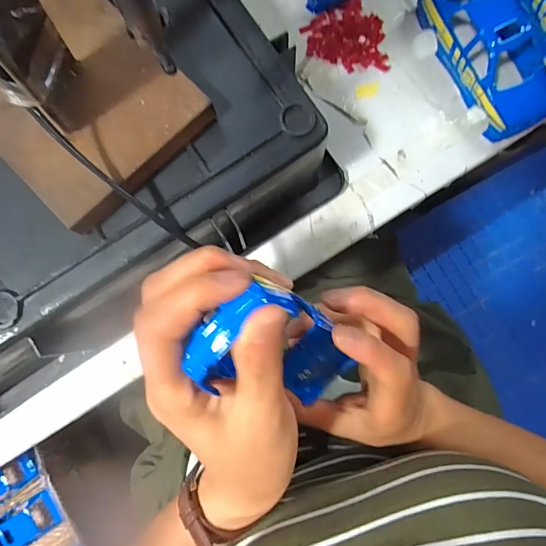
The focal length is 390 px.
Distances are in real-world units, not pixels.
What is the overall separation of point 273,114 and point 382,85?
146 mm

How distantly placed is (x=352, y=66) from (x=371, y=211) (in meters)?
0.121

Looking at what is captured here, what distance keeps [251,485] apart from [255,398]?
52 mm

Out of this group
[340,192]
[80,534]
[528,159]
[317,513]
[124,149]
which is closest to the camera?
[124,149]

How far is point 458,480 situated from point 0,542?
21.32 inches

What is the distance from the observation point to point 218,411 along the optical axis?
6.59 inches

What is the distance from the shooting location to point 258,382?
153mm

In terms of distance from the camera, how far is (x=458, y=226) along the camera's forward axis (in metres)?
0.777

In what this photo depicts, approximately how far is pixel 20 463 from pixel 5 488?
36 millimetres

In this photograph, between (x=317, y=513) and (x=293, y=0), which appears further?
(x=293, y=0)

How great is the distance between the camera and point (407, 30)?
0.324 meters

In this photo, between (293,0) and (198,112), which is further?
(293,0)

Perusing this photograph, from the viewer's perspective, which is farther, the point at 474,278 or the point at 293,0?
the point at 474,278

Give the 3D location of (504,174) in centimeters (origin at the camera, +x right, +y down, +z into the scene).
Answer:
(44.5, -19.0, 77.5)

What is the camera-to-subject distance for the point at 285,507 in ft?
0.804

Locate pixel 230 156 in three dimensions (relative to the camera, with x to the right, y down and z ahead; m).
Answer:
(-0.024, -0.067, 0.221)

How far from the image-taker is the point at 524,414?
29.77 inches

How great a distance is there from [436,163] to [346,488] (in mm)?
244

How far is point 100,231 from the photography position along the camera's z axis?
212 millimetres

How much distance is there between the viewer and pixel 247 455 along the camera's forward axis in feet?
0.546

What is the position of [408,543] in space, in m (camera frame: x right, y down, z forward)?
(0.068, 0.137, 0.205)

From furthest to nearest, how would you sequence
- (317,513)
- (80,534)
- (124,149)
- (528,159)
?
(528,159) > (80,534) > (317,513) > (124,149)

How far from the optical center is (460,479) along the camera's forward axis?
235 millimetres
